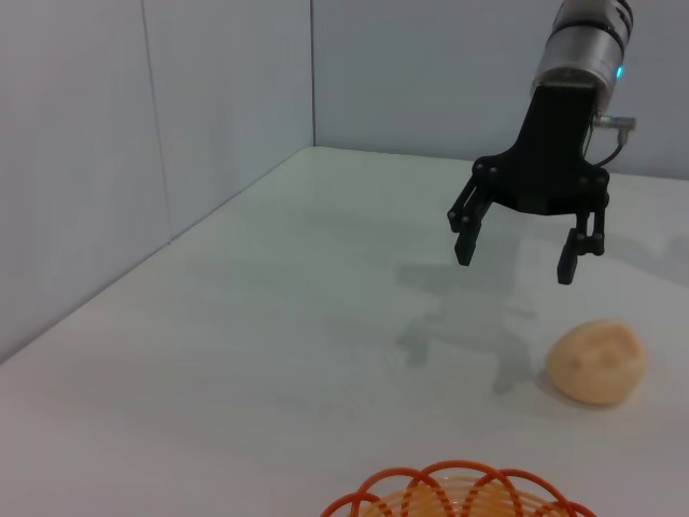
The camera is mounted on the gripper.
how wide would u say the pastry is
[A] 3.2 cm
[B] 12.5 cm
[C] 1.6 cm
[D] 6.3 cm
D
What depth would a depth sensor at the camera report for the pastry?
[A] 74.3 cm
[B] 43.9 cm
B
